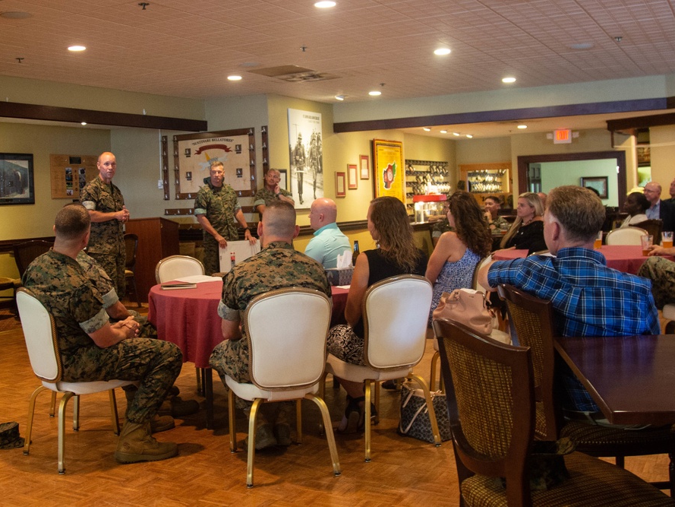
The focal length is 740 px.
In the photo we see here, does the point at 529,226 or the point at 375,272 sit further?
the point at 529,226

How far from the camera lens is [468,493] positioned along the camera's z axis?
201 cm

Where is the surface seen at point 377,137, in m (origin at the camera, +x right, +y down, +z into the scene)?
(0.81, -2.33, 14.83)

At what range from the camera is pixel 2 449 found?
14.7 ft

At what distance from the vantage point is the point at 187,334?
4.51 metres

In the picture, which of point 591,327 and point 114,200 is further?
point 114,200

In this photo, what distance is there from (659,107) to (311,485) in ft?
30.5

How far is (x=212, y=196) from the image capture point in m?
8.75

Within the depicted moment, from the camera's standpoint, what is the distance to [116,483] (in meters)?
3.87

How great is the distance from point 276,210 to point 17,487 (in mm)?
1984

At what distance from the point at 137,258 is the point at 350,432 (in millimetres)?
6979

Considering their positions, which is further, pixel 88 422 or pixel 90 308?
pixel 88 422

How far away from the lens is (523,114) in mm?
11714

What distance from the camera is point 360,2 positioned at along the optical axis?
6.13 m

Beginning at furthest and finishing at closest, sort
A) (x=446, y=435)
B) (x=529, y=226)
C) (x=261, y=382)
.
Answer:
(x=529, y=226) → (x=446, y=435) → (x=261, y=382)

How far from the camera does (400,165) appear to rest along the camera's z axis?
15928 mm

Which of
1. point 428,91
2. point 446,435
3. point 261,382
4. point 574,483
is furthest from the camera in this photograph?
point 428,91

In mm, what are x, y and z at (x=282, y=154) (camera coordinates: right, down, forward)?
(-853, -1540, 11486)

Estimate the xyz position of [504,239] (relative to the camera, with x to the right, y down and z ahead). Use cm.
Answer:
(168, -14, 739)

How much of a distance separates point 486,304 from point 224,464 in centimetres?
173

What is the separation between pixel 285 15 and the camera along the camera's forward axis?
21.1ft

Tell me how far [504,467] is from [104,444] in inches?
133

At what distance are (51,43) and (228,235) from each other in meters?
3.00
